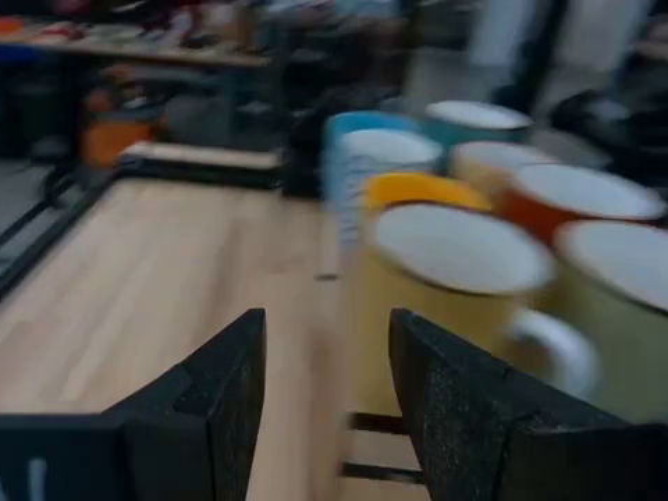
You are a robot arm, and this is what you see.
Query: What is the current distance between the fingertips and the white handle?
Result: about 15.8 centimeters
Query: Does the end effector need a leftward or rightward shift to align with the yellow mug at (450, 263)?
Result: right
Query: how far is the yellow mug at (450, 263) in front of gripper along the direction its pointing
Result: about 11.6 centimeters
